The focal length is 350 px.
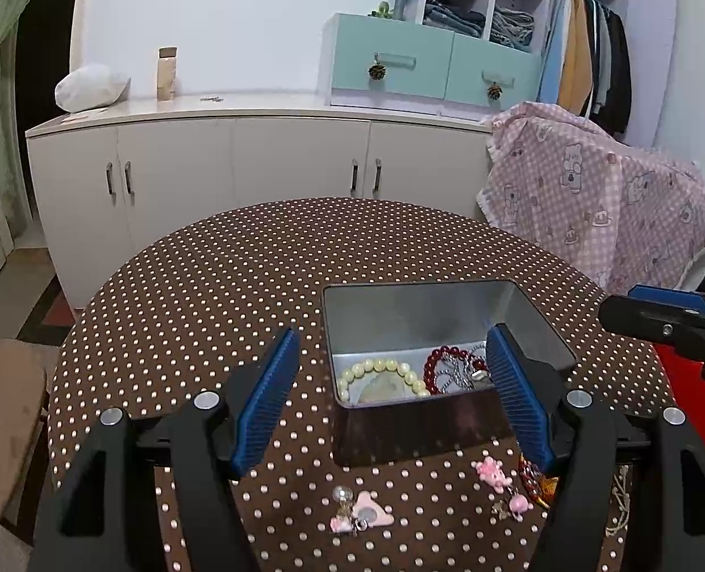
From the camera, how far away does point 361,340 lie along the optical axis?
0.826 feet

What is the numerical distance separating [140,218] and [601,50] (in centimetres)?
172.6

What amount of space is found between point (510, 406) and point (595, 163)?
2.817 ft

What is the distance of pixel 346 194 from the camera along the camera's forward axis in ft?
3.313

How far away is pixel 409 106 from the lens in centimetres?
98.0

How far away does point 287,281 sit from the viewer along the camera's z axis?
330 millimetres

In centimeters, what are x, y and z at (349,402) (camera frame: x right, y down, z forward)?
(-0.4, 7.7, 22.5)

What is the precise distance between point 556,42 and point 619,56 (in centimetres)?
33.3

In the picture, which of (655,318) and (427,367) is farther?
(427,367)

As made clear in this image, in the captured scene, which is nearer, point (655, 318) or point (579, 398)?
point (579, 398)

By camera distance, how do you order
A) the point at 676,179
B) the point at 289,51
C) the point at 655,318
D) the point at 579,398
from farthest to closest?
the point at 289,51 > the point at 676,179 > the point at 655,318 > the point at 579,398

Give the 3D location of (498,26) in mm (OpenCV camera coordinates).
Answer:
(483, -880, 880)

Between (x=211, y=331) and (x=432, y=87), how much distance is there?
3.318 feet

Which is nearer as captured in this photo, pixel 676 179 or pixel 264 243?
pixel 264 243

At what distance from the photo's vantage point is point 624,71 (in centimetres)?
86.9

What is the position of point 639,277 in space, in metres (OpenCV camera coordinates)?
(0.864, 0.005, 0.807)

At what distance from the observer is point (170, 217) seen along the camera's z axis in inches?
37.03

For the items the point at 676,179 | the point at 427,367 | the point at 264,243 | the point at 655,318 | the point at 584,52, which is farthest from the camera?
the point at 584,52

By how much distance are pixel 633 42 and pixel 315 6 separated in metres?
1.329

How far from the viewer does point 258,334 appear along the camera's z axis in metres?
0.270

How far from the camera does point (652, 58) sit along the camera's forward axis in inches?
30.61

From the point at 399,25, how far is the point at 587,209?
74.7cm

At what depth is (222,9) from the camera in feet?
3.094
